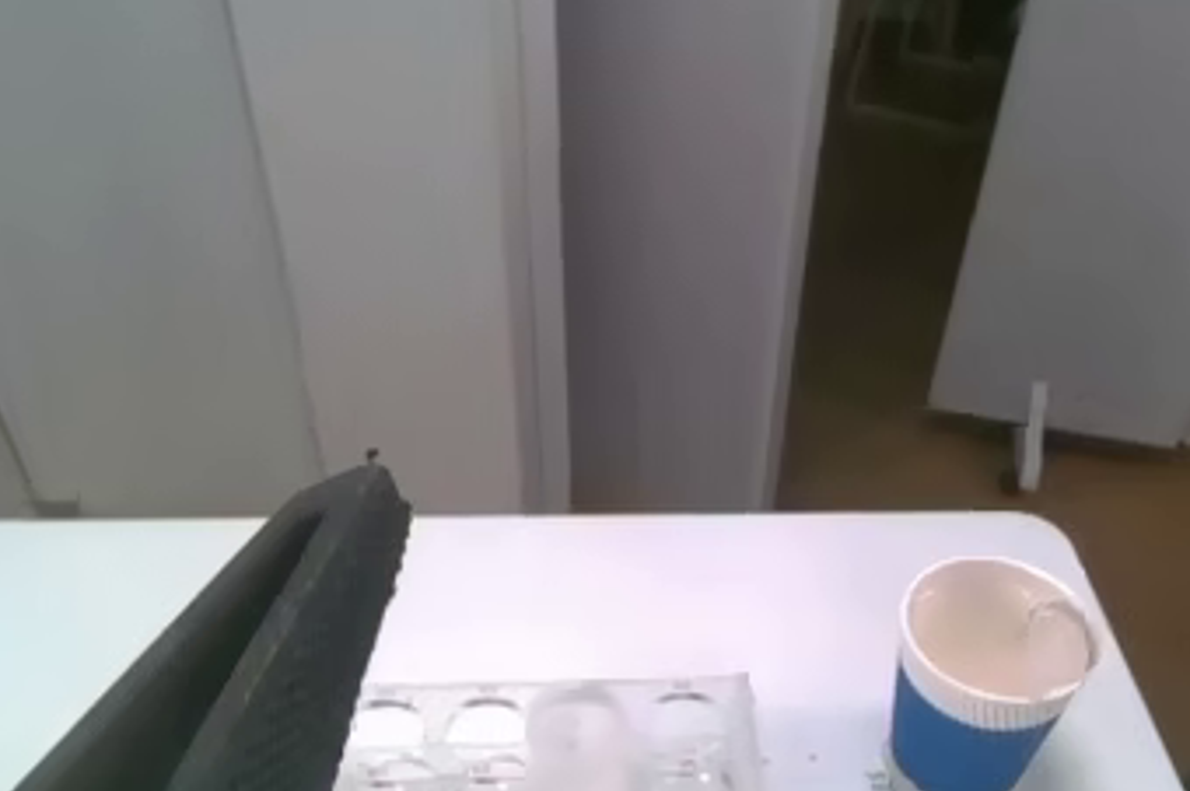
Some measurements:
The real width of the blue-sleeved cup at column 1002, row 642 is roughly 6.5 cm.
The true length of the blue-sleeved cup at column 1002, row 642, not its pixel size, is 10.2 cm.
